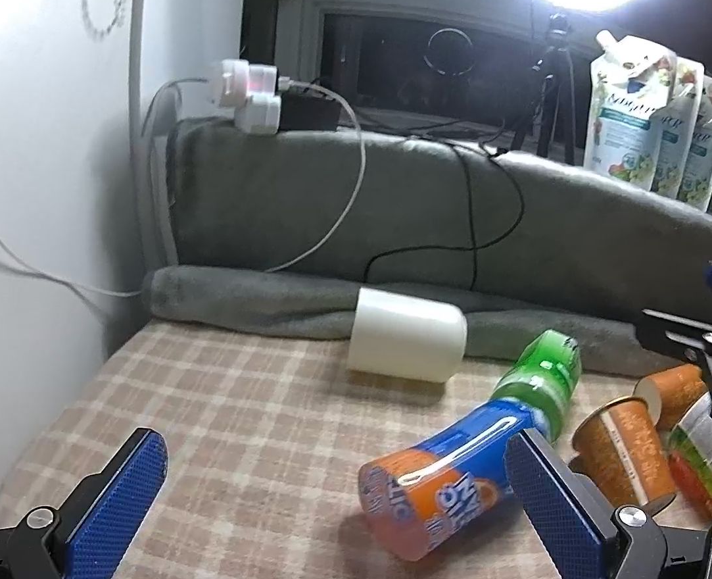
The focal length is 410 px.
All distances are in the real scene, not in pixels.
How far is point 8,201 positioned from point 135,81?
0.21 metres

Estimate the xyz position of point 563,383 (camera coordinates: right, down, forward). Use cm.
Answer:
(16.0, 7.0, 27.6)

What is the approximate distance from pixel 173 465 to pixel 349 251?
0.27 metres

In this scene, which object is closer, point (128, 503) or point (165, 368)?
point (128, 503)

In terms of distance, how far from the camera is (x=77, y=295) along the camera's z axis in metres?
0.34

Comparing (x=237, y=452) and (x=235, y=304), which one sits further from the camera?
(x=235, y=304)

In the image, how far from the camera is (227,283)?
1.278ft

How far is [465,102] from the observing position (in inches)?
40.86

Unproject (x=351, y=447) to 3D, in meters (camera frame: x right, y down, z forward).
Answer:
(-0.003, 0.114, 0.279)

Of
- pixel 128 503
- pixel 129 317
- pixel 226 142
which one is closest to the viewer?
pixel 128 503

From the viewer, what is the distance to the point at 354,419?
1.002 ft

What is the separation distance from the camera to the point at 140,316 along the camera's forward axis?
0.46 metres

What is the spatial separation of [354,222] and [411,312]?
0.12m

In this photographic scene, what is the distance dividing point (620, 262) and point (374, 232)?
277 millimetres

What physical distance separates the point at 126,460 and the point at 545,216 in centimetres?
39.9

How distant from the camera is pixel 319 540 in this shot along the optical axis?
0.21 m

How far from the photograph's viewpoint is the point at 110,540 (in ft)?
0.21

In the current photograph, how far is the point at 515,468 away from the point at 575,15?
1.745 feet

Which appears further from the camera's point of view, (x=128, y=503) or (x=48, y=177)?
(x=48, y=177)

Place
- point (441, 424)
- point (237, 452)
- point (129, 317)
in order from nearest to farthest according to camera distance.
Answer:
point (237, 452) → point (441, 424) → point (129, 317)

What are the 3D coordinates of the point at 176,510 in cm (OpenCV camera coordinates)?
(-11.2, 13.7, 20.8)

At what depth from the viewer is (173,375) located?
0.33 meters

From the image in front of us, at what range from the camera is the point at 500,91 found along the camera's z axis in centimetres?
100.5
